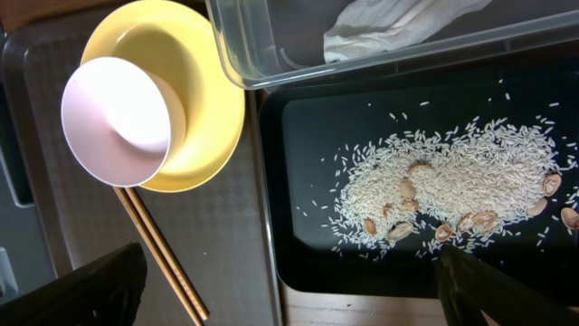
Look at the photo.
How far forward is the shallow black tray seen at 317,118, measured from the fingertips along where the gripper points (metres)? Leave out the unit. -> 0.198
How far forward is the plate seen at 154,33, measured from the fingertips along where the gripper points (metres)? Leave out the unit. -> 0.249
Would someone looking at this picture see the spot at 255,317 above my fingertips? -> no
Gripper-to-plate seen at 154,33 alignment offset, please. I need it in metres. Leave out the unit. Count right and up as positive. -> [-0.136, 0.067]
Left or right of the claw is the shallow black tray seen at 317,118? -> right
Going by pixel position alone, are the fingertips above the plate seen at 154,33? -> no
